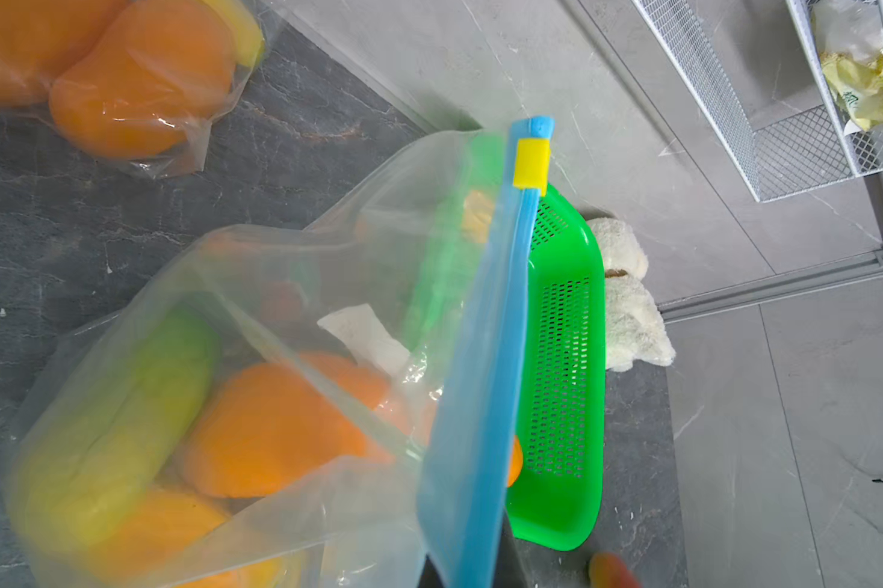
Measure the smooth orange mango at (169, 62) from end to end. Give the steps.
True size ≈ 13.1 cm
Edge pixels: (85, 150), (215, 14)
Apparent size = √((215 − 85)² + (150 − 14)²) = 188 px
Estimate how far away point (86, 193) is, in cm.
27.7
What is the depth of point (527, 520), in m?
0.356
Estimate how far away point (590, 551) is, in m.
0.534
